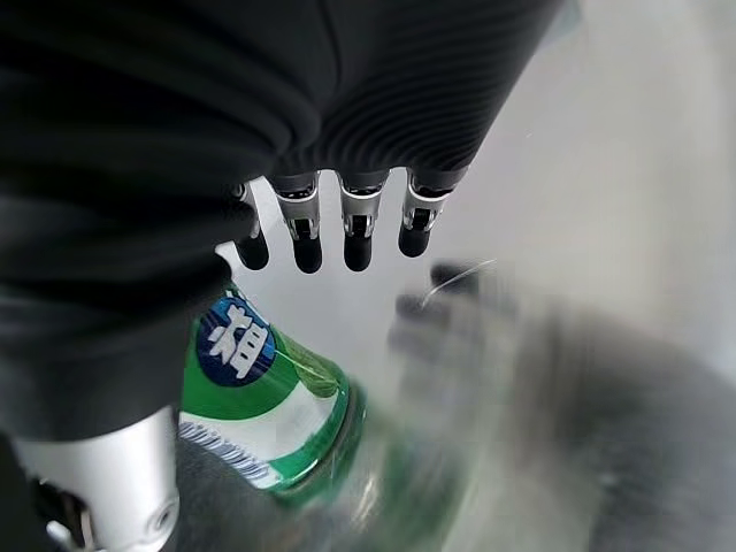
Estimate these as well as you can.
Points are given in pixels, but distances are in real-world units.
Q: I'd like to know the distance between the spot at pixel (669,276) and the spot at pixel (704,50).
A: Between the spot at pixel (669,276) and the spot at pixel (704,50), the distance is 14.5 cm.
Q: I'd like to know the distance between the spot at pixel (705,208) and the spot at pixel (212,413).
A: Between the spot at pixel (705,208) and the spot at pixel (212,413), the distance is 19.2 cm.
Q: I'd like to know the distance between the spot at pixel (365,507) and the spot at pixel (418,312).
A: Between the spot at pixel (365,507) and the spot at pixel (418,312), the distance is 9.5 cm.
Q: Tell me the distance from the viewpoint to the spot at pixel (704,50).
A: The spot at pixel (704,50) has a depth from the camera of 18.1 cm.
